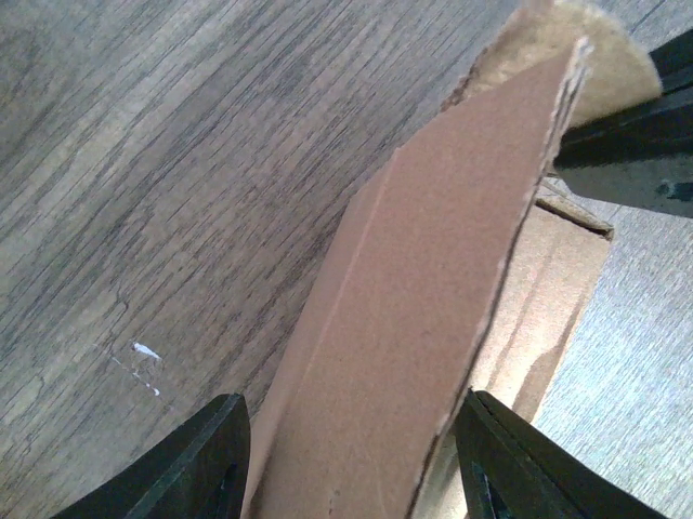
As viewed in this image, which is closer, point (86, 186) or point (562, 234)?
point (562, 234)

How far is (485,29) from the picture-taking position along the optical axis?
18.3cm

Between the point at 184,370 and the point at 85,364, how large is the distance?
4.0 cm

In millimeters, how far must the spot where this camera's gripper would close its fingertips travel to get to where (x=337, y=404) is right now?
16

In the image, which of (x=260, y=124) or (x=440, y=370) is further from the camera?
(x=260, y=124)

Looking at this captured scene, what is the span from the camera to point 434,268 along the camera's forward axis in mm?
71

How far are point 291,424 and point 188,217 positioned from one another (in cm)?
10.9

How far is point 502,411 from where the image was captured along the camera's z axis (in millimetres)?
79

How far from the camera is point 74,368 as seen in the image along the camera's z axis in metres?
0.17

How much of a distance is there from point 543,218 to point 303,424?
0.07 m

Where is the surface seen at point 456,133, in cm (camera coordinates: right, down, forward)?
(1.9, -2.4, 7.8)

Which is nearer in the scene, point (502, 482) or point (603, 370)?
point (502, 482)

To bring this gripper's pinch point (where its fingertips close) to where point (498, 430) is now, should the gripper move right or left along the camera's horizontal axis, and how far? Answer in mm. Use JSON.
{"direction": "right", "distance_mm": 25}

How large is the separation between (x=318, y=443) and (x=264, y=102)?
0.461 feet

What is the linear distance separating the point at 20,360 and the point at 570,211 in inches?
8.00

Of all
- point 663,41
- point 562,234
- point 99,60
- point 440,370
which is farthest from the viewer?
point 663,41

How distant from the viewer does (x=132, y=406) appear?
17.4 centimetres

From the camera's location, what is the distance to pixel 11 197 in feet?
0.54

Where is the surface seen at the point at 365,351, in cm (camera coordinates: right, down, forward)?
(0.3, 1.7, 8.0)

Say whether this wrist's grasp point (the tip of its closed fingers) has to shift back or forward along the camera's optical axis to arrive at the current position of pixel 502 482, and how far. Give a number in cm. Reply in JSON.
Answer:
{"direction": "back", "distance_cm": 2.6}

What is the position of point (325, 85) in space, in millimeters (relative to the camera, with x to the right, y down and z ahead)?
(-11, -74, 177)

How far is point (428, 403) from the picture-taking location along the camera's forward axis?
0.199ft

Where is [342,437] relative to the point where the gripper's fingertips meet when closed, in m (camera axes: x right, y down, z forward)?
(-0.002, -0.004, -0.020)

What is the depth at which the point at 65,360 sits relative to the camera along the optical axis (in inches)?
6.71

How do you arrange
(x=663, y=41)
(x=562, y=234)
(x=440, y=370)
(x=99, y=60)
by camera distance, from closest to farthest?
(x=440, y=370), (x=562, y=234), (x=99, y=60), (x=663, y=41)

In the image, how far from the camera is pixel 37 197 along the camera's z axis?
0.17 m
